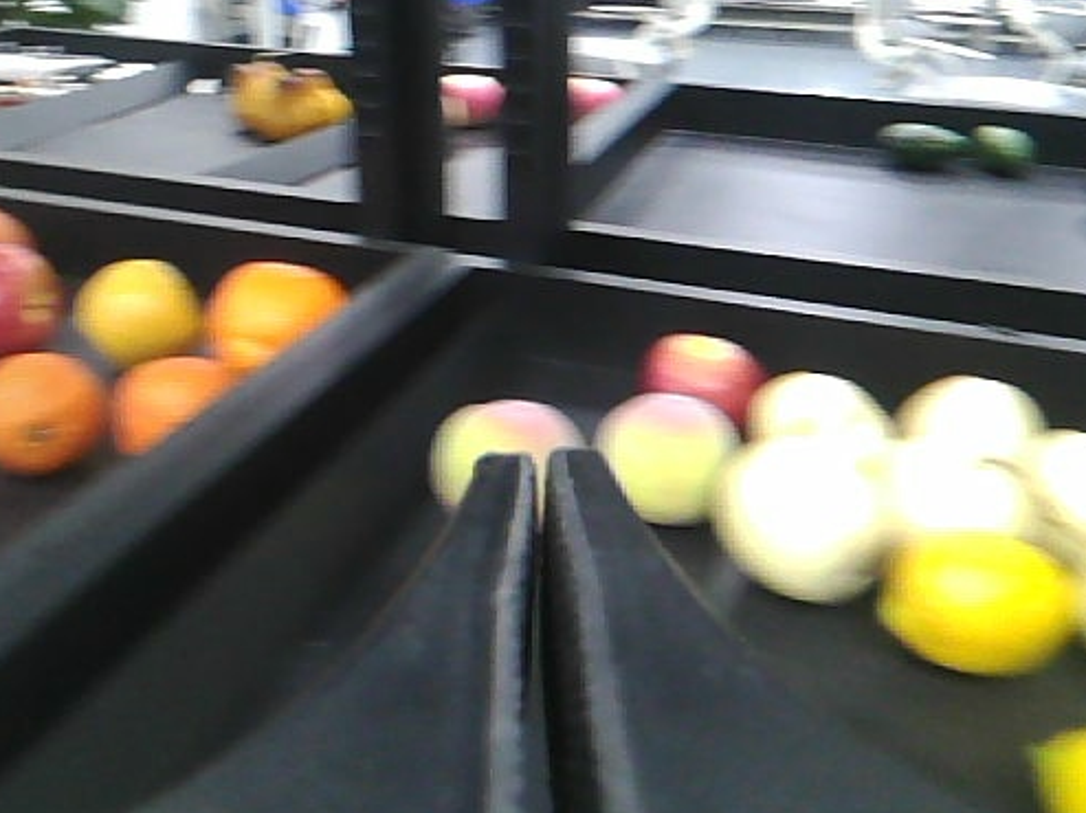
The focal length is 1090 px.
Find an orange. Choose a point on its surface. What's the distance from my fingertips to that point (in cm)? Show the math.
Where the fingertips would meet: at (535, 532), depth ≈ 12.0 cm
Orange: at (34, 405), depth ≈ 64.8 cm
Ahead = object depth - fingertip depth = 64.8 - 12.0 = 52.8 cm
Right of the fingertips ≈ -29.5 cm
Down from the fingertips ≈ 5.5 cm
Straight-line distance = sqrt(ahead^2 + right^2 + down^2) = sqrt(52.8^2 + (-29.5)^2 + 5.5^2) = 60.7 cm
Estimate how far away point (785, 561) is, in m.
0.56
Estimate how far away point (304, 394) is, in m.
0.64
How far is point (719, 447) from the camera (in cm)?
63.4
